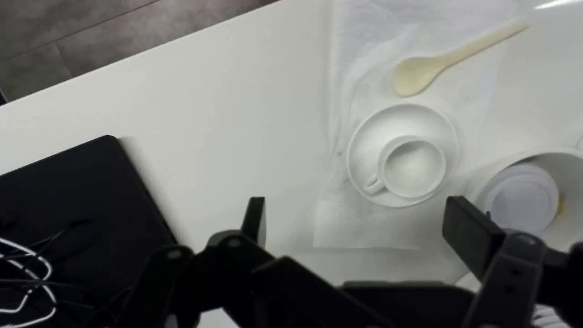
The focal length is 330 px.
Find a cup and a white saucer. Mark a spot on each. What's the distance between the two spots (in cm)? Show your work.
Cup: pixel (410, 174), depth ~ 36.9 cm
White saucer: pixel (407, 119), depth ~ 34.8 cm
Gap in the image plane ~ 5.9 cm
Depth gap = 36.9 - 34.8 = 2.1 cm
Straight-line distance = sqrt(gap in the image plane**2 + depth gap**2) = sqrt(5.9**2 + 2.1**2) = 6.3 cm
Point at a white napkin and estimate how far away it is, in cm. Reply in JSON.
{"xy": [387, 31], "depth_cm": 33.0}
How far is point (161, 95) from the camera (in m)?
0.357
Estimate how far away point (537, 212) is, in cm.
36.3
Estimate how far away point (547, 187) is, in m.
0.353
